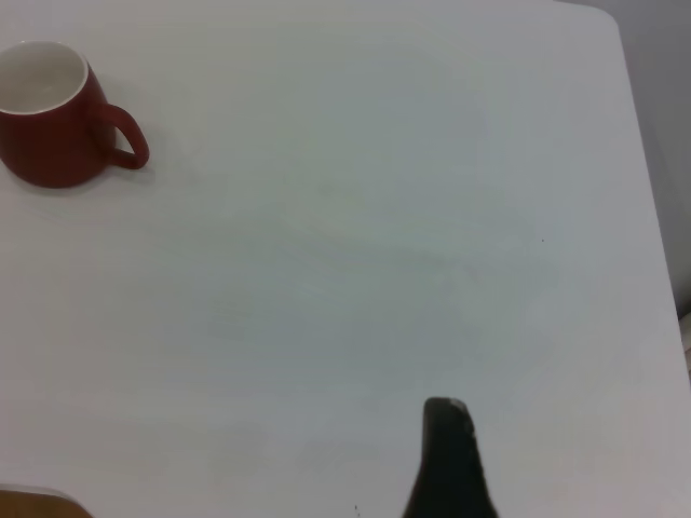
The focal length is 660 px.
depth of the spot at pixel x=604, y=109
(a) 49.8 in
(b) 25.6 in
b
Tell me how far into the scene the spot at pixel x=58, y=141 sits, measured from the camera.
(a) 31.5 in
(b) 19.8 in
b
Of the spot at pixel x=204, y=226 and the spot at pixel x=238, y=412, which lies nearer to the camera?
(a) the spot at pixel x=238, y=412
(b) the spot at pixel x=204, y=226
a
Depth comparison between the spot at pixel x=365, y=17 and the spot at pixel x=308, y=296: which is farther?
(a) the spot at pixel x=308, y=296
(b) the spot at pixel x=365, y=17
b
